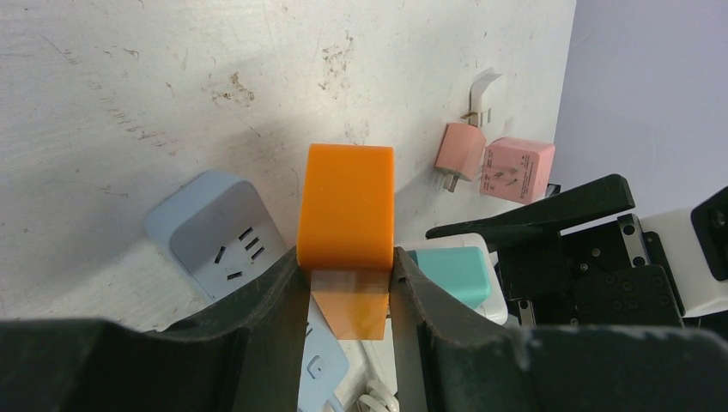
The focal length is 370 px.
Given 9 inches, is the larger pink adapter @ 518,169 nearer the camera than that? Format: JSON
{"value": false}
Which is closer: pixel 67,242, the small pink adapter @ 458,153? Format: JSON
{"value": "pixel 67,242"}
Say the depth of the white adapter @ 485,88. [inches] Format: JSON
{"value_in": 13.7}
